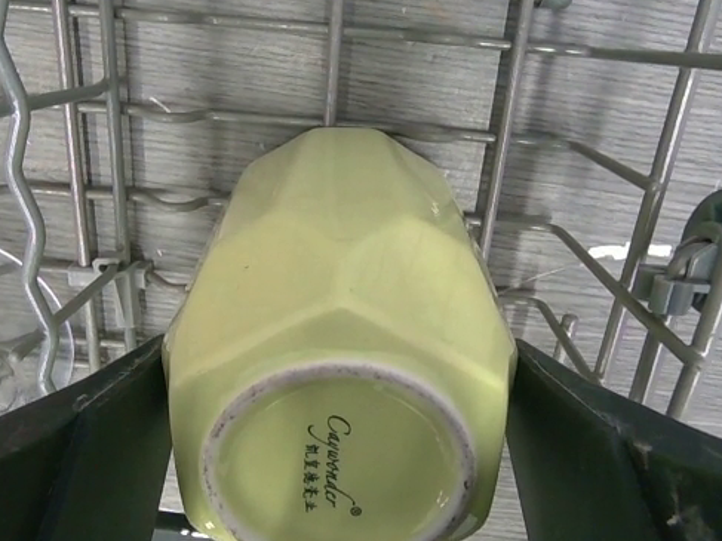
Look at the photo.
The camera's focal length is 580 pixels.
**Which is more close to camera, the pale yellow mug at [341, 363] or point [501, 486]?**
The pale yellow mug at [341, 363]

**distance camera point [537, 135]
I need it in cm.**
19.4 centimeters

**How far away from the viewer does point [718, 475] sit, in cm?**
6.0 centimeters

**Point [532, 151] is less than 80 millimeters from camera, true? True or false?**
False

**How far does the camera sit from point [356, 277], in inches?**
3.9 inches

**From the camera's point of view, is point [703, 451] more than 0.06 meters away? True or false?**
True

